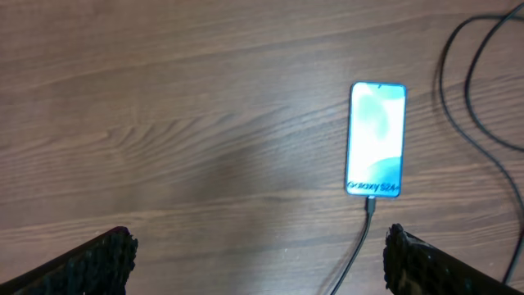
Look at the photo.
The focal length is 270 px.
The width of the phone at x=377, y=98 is 3.0 inches.
